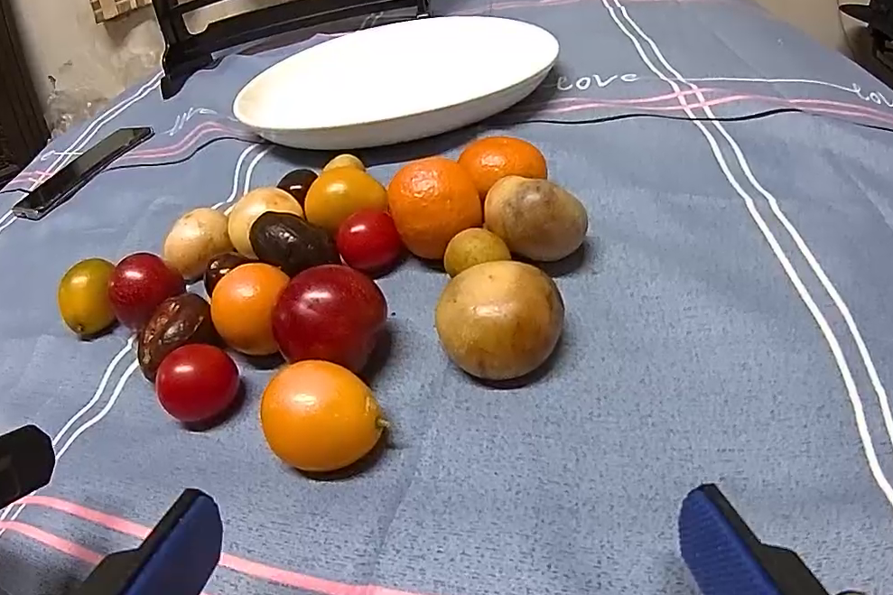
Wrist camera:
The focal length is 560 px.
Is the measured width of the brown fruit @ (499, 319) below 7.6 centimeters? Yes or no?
yes
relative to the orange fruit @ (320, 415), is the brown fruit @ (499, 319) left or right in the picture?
right
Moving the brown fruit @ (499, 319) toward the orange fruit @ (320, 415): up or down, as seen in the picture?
down
